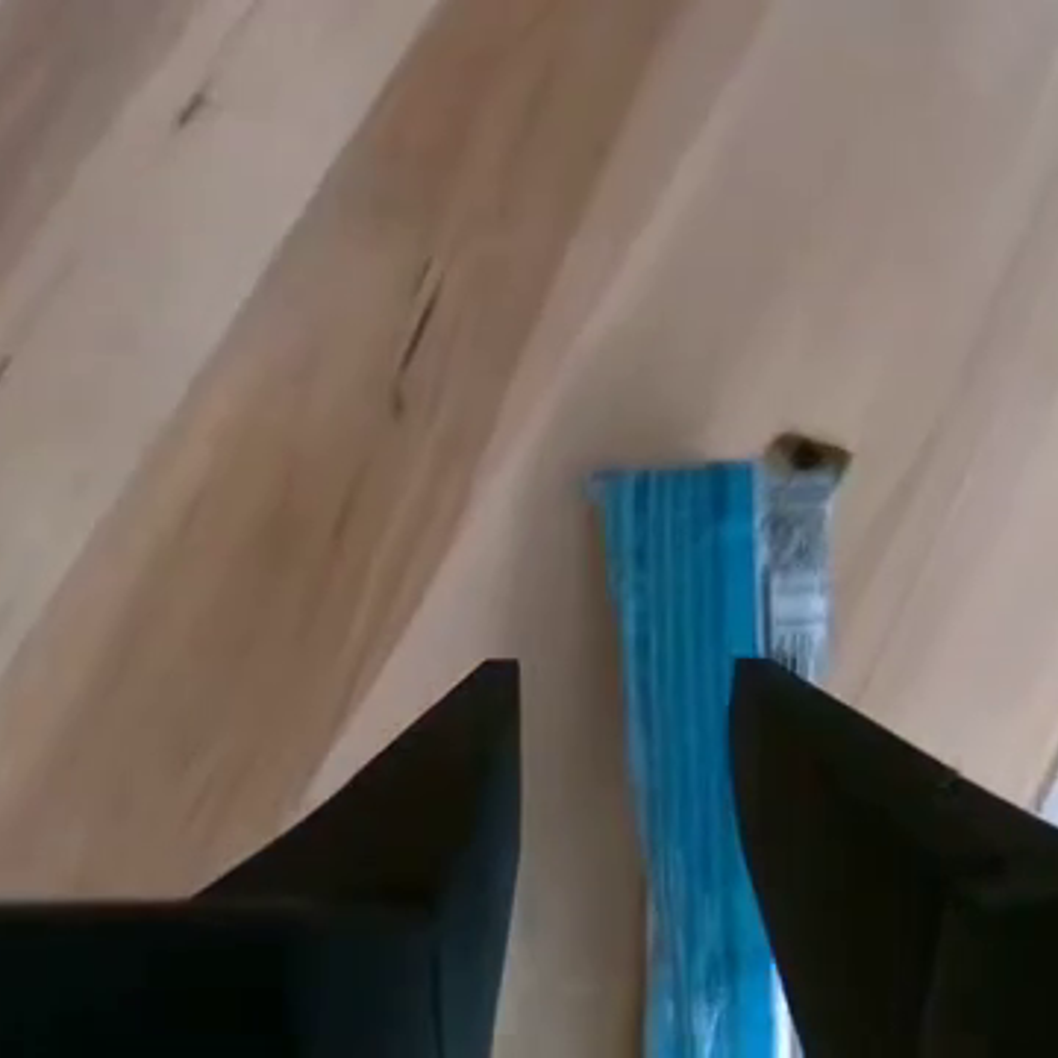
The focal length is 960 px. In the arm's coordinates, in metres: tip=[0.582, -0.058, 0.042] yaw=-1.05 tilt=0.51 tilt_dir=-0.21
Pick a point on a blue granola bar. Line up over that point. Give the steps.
Blue granola bar: at (700, 677)
Spot straight below the gripper: (511, 652)
Gap right in the image ≈ 0.023 m
Gap up in the image ≈ -0.003 m
Image right, in the arm's axes = (cos(yaw), sin(yaw)) = (cos(-1.05), sin(-1.05)) = (0.498, -0.867)
Image up, in the arm's axes = (-sin(yaw), cos(yaw)) = (0.867, 0.498)
Move = gap right * image right + gap up * image up = 0.023 * (0.498, -0.867) + (-0.003) * (0.867, 0.498) = (0.009, -0.021) m
Target = tip + move = (0.582, -0.058) + (0.009, -0.021) = (0.591, -0.079) m
Length of the move = sqrt(0.009^2 + (-0.021)^2) = 0.023 m
Lined up before moving (within 0.02 m)? 0.023 >= 0.02, so no
